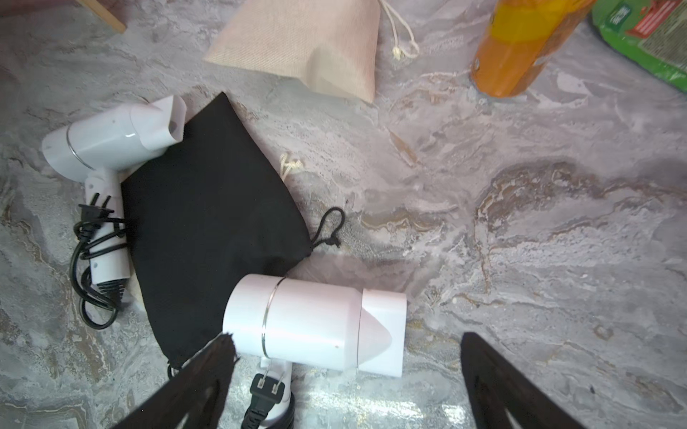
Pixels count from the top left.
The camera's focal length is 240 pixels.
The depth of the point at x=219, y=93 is 0.343 meters.
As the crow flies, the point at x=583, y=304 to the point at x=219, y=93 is 0.479 meters.
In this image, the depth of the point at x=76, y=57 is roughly 0.410 meters.
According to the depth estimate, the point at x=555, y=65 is 0.267 meters from the camera.
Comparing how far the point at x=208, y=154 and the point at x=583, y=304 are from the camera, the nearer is the point at x=583, y=304.
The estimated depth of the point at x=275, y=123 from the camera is 0.316 meters.
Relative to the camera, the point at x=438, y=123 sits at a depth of 0.278 meters.
